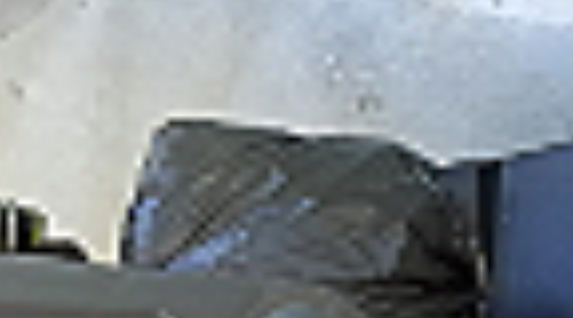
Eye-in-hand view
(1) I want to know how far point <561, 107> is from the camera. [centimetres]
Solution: roughly 101.0 cm
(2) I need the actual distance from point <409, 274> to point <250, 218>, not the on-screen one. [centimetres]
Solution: roughly 13.5 cm
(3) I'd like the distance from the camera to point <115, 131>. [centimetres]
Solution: roughly 196.0 cm
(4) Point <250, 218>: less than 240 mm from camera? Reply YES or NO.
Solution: NO
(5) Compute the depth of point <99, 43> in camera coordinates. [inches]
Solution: roughly 83.9 in
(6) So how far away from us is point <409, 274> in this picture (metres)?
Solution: roughly 0.567 m
